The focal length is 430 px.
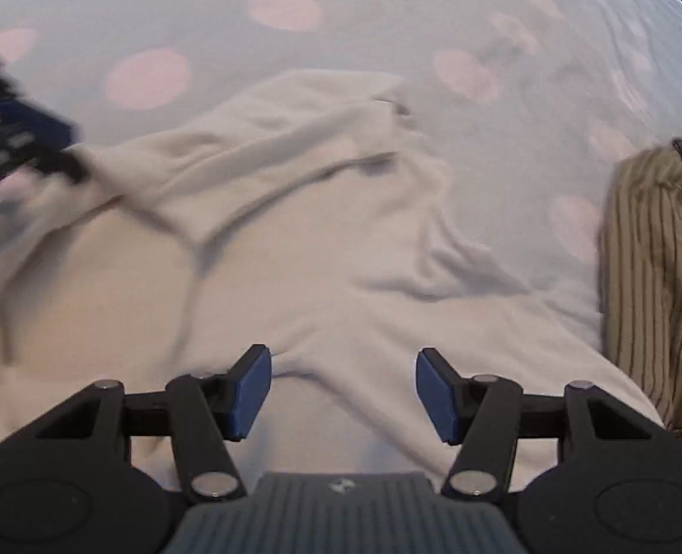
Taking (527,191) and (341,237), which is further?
(527,191)

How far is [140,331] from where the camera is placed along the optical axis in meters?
0.223

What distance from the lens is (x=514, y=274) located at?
0.951ft

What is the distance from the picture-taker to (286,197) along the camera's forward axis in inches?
10.96

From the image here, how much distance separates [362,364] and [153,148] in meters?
0.186

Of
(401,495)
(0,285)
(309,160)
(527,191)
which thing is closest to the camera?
(401,495)

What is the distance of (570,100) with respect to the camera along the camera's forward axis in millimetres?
401

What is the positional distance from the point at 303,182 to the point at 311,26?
0.181 m

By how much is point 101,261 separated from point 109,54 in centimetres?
19.6

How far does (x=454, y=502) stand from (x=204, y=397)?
54 mm

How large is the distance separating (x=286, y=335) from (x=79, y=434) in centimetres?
16.8

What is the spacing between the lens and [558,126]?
37.6 centimetres

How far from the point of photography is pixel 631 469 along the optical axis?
0.053 metres

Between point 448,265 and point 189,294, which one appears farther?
point 448,265

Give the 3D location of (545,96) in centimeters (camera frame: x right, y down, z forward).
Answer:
(21.1, -18.4, 39.3)

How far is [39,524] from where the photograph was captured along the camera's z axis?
0.137ft

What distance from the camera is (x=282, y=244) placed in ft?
0.866

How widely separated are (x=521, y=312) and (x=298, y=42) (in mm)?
283

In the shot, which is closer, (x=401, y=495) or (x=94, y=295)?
(x=401, y=495)

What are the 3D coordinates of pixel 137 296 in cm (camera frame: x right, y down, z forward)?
(-11.5, 1.2, 23.0)

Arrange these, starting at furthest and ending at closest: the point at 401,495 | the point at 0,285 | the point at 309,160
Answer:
the point at 309,160 > the point at 0,285 > the point at 401,495

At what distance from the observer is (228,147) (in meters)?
0.271

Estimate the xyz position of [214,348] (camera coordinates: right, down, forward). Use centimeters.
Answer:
(-6.8, 3.9, 22.9)
